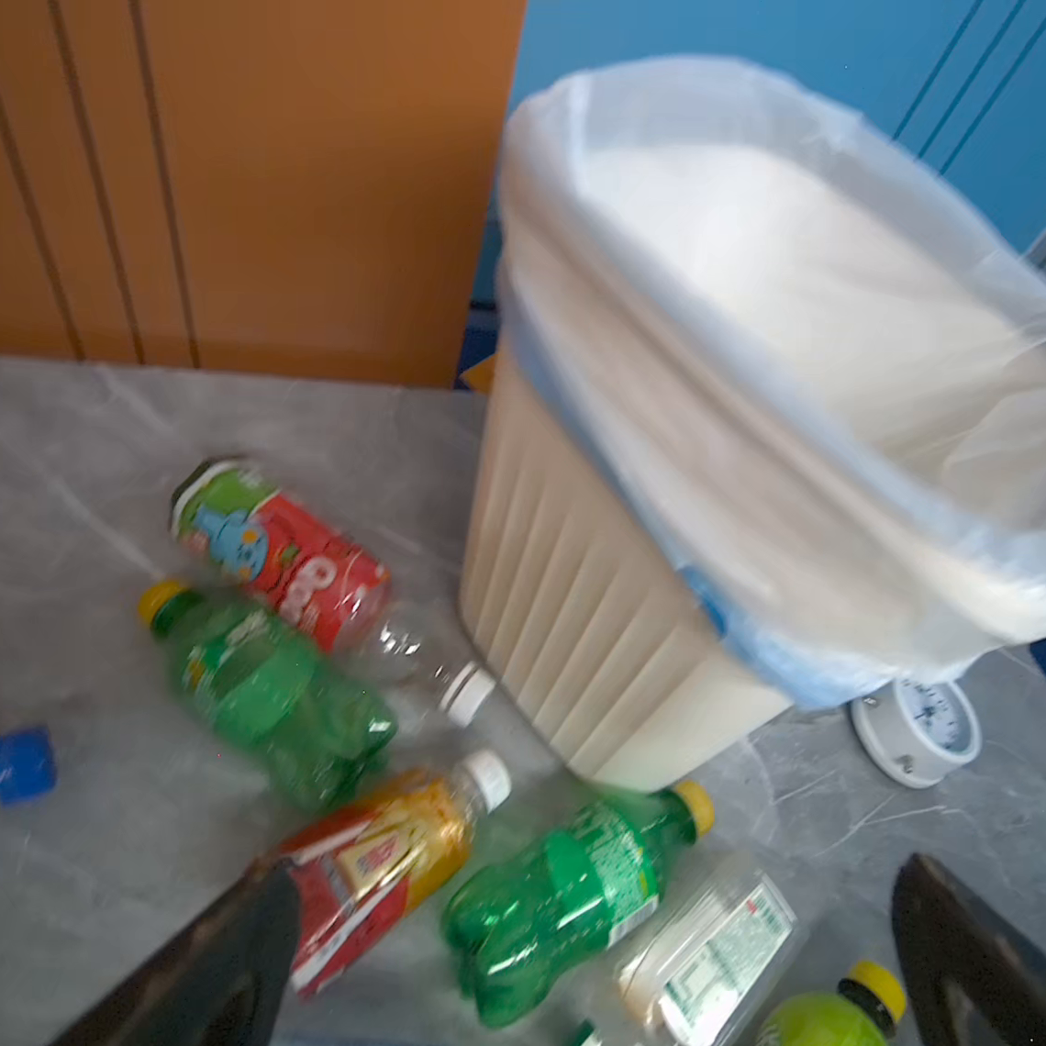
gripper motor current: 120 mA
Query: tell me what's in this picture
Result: a cream bin with a white liner stands on a grey marbled floor, with several plastic bottles, a small clock and a blue object around it, orange and blue panels behind, and dark gripper fingers at the bottom edges.
Query: Please, the length of the red-labelled bottle located at (287, 563) in cm?
Result: In real life, the red-labelled bottle located at (287, 563) is about 13.1 centimetres long.
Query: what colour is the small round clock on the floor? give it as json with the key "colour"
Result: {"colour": "white"}
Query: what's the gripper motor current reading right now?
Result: 120 mA
Query: distance from camera to the red-labelled bottle located at (287, 563) in cm?
Result: The red-labelled bottle located at (287, 563) has a depth from the camera of 34.9 centimetres.
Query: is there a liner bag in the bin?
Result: yes, there is
